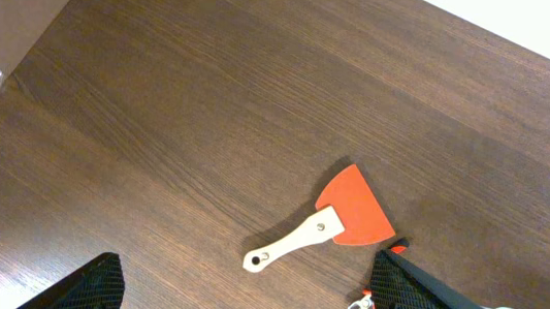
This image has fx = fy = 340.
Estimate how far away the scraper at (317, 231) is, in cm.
42.3
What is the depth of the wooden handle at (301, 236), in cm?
41.4
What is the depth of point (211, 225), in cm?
42.8
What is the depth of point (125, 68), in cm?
48.2
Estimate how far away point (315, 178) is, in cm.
43.8
